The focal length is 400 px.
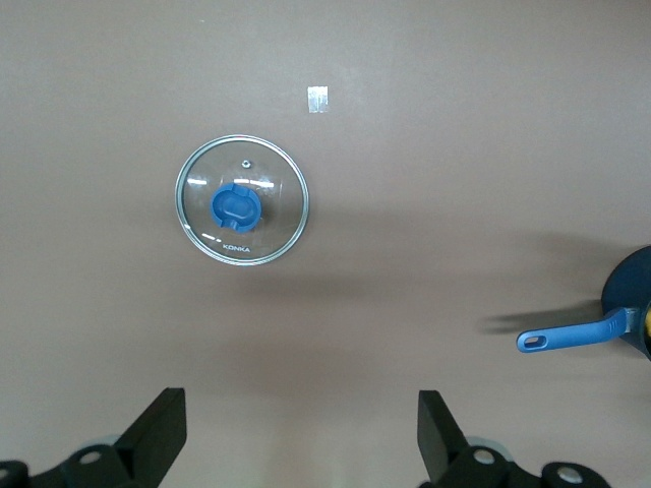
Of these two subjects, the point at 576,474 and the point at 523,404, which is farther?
the point at 523,404

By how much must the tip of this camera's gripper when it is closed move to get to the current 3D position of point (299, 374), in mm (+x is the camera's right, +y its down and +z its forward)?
(-33, 128, 428)

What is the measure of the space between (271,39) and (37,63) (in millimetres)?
281

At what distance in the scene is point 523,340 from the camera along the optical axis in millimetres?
481

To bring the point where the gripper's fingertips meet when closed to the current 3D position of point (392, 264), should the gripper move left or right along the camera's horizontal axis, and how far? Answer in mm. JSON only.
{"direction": "right", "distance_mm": 99}

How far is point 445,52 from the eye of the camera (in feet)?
1.588

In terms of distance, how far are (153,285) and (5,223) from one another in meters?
0.202

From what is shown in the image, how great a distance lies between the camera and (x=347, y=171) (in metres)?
0.517

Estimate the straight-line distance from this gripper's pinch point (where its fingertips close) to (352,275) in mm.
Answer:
394

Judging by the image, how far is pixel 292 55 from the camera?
1.568ft

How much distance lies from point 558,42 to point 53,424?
889 millimetres

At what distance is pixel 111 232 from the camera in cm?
52.4

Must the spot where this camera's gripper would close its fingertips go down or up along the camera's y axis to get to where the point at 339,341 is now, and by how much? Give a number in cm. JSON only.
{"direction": "down", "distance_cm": 7.4}

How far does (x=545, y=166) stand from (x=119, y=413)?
71.4 centimetres

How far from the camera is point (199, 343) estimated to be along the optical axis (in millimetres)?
572

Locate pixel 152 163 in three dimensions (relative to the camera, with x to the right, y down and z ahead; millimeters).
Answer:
(-227, -109, 503)

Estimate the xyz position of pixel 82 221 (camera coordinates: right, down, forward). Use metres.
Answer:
(-0.326, -0.036, 0.518)

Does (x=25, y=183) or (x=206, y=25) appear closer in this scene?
(x=206, y=25)

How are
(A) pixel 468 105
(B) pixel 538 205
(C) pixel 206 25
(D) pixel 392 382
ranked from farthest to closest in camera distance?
(D) pixel 392 382, (B) pixel 538 205, (A) pixel 468 105, (C) pixel 206 25

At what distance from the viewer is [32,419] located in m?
0.593

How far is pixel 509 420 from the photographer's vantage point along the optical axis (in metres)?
0.630

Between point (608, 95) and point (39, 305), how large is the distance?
0.817m

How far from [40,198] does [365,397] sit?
1.748 ft

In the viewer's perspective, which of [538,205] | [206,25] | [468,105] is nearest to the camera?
[206,25]

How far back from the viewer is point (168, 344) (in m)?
0.570

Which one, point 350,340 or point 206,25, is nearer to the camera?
point 206,25

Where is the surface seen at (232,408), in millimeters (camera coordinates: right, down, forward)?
(-148, 245, 603)
